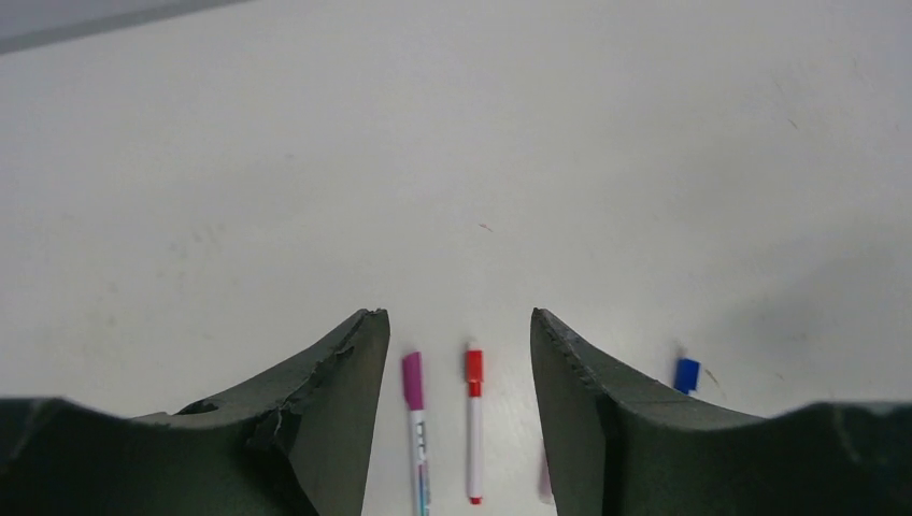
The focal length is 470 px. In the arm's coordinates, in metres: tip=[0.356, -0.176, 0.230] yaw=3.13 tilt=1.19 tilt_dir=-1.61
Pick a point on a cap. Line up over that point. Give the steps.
Cap: at (413, 359)
Where the gripper would land: (442, 372)
Gap right in the image ≈ -0.022 m
Gap up in the image ≈ 0.008 m
Image right, in the arm's axes = (cos(yaw), sin(yaw)) = (cos(3.13), sin(3.13)) = (-1.000, 0.012)
Image up, in the arm's axes = (-sin(yaw), cos(yaw)) = (-0.012, -1.000)
Move = gap right × image right + gap up × image up = -0.022 × (-1.000, 0.012) + 0.008 × (-0.012, -1.000) = (0.022, -0.008) m
Target = tip + move = (0.356, -0.176) + (0.022, -0.008) = (0.378, -0.184) m
Distance to move = √(0.022² + (-0.008)²) = 0.023 m
Lined up to begin with (within 0.02 m)? 0.023 ≥ 0.02, so no
